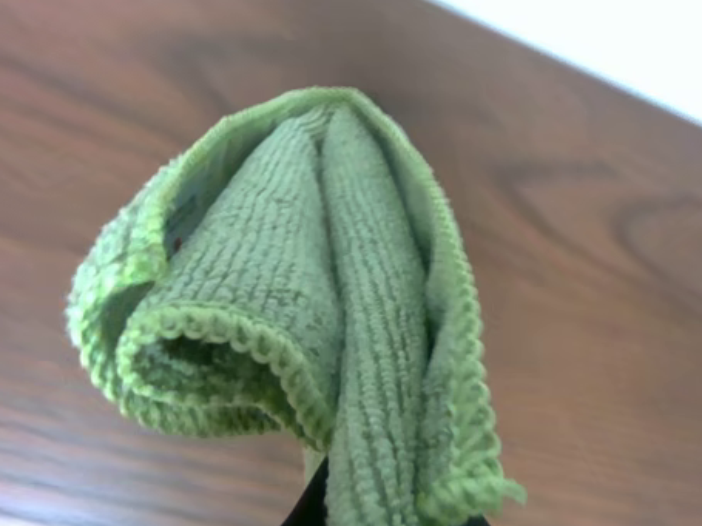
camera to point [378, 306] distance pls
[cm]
The distance between the lens and point [378, 306] is 9.2 centimeters.

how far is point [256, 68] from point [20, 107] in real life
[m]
The segment joining point [20, 107] and point [256, 68] has a length of 0.112 meters.

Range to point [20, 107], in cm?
The distance from the camera to point [20, 107] is 24.0 centimeters.

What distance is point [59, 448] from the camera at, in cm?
Relative to the camera, point [59, 448] sits at a depth of 22.1 centimeters.

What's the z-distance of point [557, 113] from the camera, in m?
From the lens, point [557, 113] is about 0.334 meters away.

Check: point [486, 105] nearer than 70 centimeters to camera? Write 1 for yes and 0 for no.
1

